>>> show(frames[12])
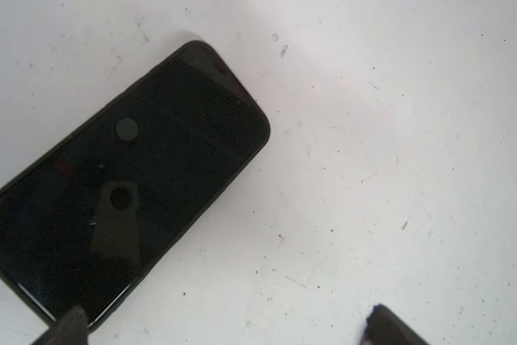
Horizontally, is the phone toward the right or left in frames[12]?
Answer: Left
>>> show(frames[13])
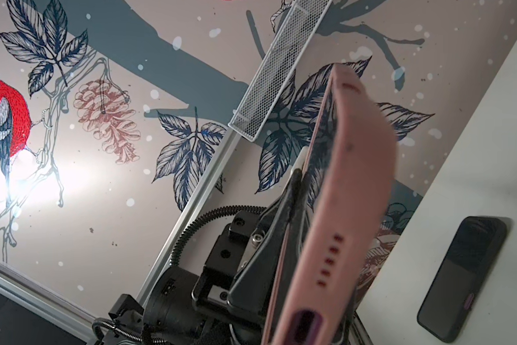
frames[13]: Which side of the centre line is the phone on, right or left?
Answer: Right
